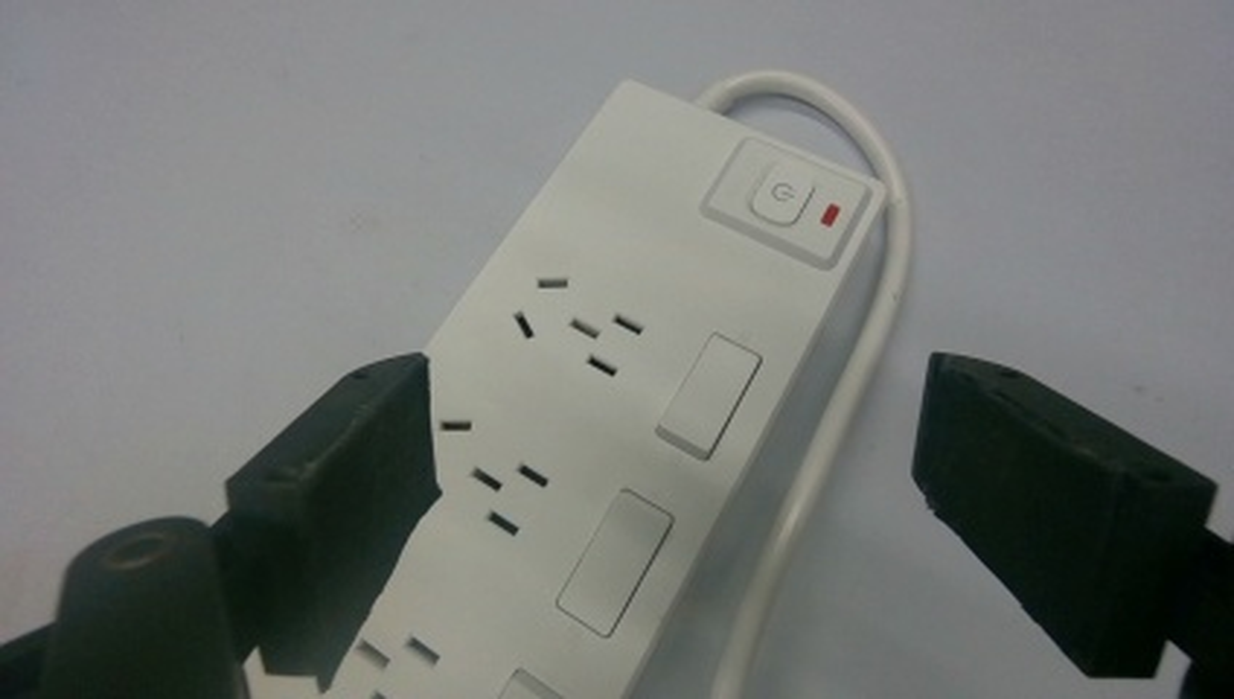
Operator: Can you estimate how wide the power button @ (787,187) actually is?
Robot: 1.2 centimeters
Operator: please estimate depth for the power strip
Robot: 15.7 centimeters
